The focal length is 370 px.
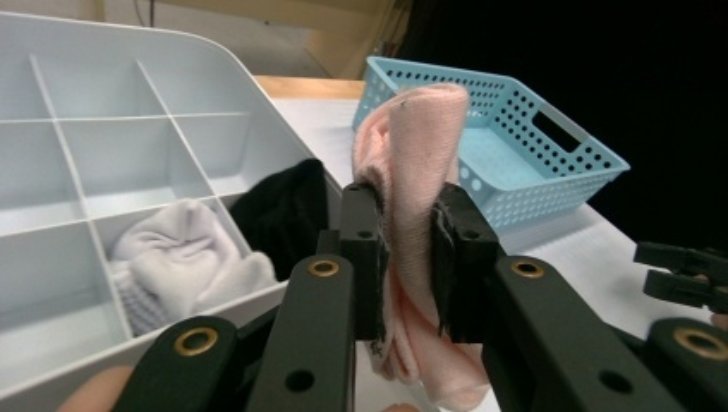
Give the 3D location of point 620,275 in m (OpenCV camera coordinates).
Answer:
(0.298, 0.081, 0.429)

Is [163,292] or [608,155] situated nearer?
[163,292]

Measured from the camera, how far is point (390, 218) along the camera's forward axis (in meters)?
0.103

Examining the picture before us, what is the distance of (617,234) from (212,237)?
0.525m

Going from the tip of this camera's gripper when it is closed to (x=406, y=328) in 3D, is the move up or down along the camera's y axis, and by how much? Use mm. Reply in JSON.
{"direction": "down", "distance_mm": 33}

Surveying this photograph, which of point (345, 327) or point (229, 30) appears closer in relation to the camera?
point (345, 327)

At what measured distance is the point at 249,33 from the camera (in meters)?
2.229

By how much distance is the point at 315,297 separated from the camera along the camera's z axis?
64 mm

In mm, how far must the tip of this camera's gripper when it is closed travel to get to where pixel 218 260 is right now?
119

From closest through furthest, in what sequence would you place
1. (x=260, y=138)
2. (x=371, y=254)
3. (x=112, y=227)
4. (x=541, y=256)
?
(x=371, y=254) < (x=112, y=227) < (x=260, y=138) < (x=541, y=256)

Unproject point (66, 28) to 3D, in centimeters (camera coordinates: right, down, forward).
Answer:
(-19.7, -11.7, 24.4)

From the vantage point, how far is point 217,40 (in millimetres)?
2010

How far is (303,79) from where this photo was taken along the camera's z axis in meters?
0.528

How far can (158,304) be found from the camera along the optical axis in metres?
0.164

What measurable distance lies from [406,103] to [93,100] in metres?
0.290

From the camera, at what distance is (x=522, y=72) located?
41.98 inches

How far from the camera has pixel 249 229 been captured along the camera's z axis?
0.205 metres

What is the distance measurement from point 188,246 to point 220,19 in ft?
7.995

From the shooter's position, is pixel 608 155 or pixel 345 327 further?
pixel 608 155

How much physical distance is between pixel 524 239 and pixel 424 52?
127.8 cm

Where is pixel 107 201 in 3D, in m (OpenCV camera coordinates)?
(-0.171, -0.003, 0.247)

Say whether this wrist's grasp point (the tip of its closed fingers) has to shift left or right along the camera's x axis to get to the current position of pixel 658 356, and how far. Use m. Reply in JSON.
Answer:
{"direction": "right", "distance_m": 0.034}

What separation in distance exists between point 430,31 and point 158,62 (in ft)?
4.520

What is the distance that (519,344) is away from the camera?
2.43 inches

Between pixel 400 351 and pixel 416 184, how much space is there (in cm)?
4.5

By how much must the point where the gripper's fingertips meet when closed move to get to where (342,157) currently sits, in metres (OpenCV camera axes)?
(-0.032, -0.053, 0.280)

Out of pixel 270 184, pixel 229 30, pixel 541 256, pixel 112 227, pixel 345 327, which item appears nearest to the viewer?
pixel 345 327
